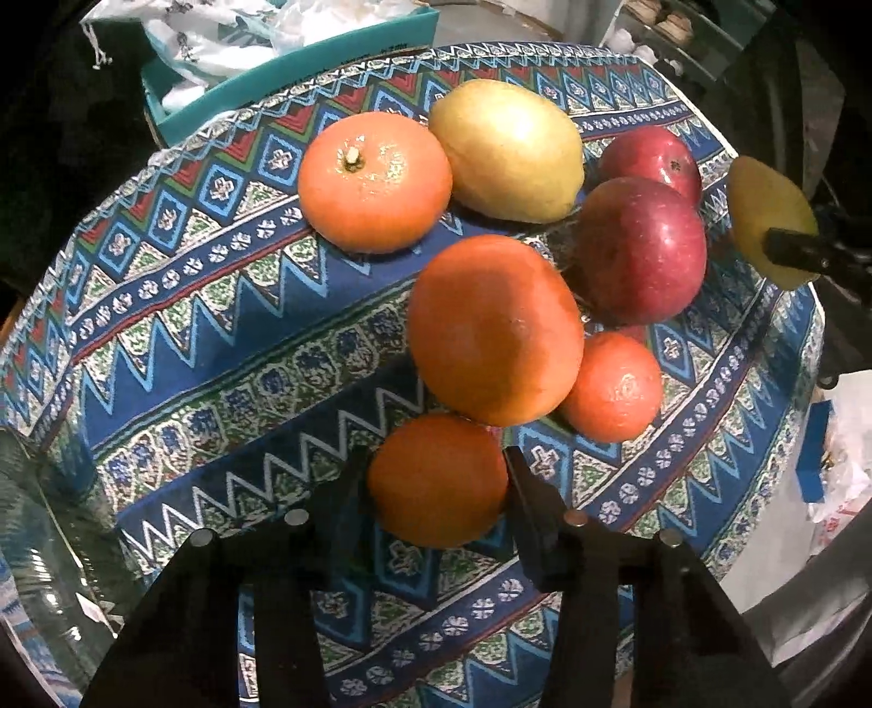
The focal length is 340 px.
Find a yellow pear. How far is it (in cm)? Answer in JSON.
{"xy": [510, 150], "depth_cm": 11.4}
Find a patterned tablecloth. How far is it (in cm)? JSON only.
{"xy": [218, 305], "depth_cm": 12.9}
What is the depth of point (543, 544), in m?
0.07
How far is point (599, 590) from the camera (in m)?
0.05
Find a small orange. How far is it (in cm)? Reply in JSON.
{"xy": [439, 480], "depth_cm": 9.0}
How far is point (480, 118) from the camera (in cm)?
10.9
